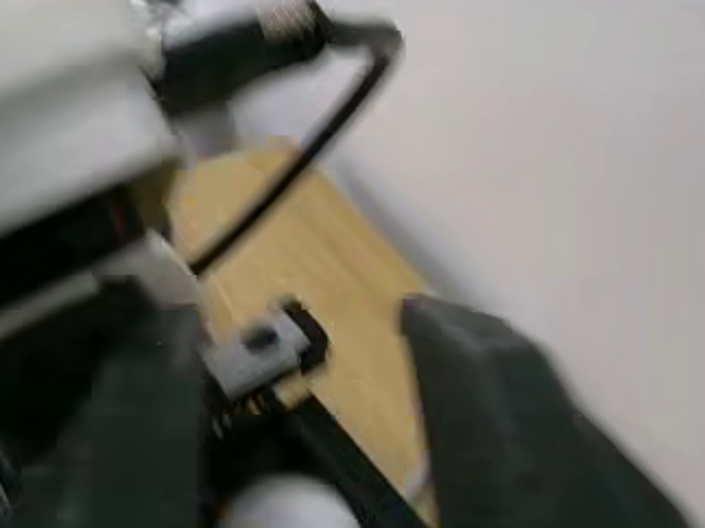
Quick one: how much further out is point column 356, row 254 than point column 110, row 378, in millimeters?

487

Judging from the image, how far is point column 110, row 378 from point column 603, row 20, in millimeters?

364

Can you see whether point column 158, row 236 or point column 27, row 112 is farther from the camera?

point column 158, row 236

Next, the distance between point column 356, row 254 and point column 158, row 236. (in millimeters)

439

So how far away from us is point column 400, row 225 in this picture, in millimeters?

645

